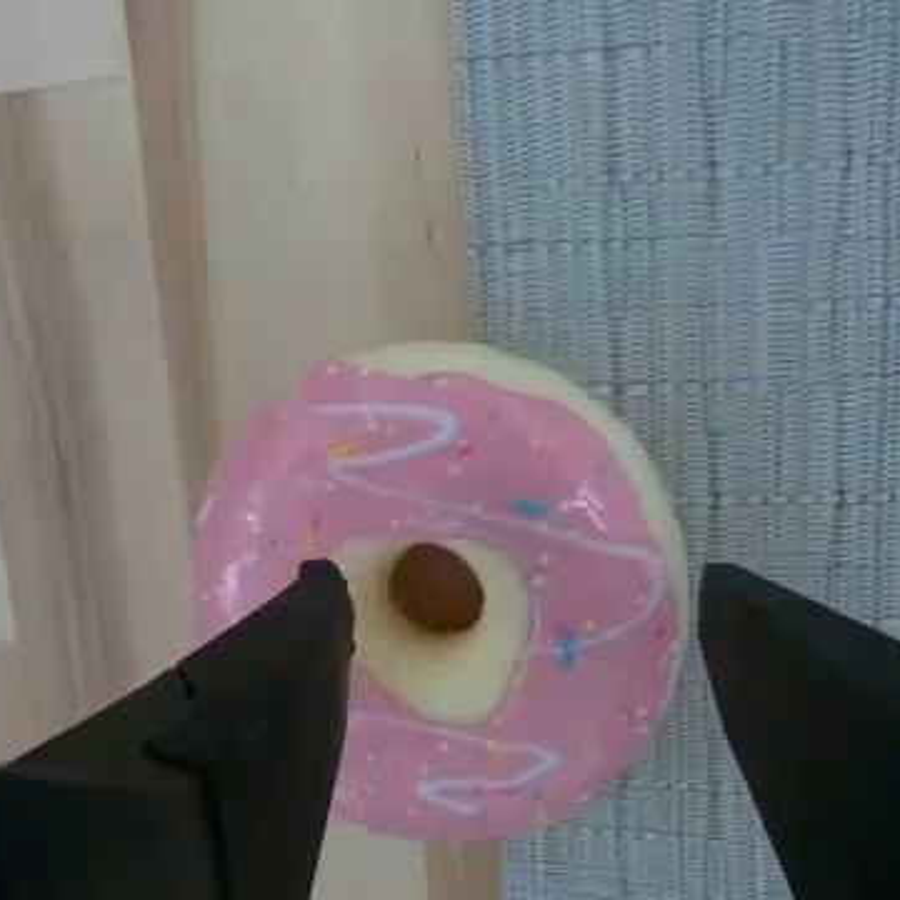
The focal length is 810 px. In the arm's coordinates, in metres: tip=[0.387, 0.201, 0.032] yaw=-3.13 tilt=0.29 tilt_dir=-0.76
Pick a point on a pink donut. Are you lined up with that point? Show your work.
Pink donut: at (433, 446)
Going straight down, the gripper lands at: (535, 573)
Offset right in the picture ≈ -0.016 m
Offset up in the picture ≈ 0.018 m
Picture right, in the arm's axes = (cos(yaw), sin(yaw)) = (cos(-3.13), sin(-3.13)) = (-1.000, -0.012)
Picture up, in the arm's axes = (-sin(yaw), cos(yaw)) = (0.012, -1.000)
Move = offset right * picture right + offset up * picture up = -0.016 * (-1.000, -0.012) + 0.018 * (0.012, -1.000) = (0.016, -0.018) m
New position = tip + move = (0.387, 0.201) + (0.016, -0.018) = (0.403, 0.183) m
Distance to move = sqrt(0.016^2 + (-0.018)^2) = 0.024 m
Lined up (within 0.02 m)? 0.024 >= 0.02, so no
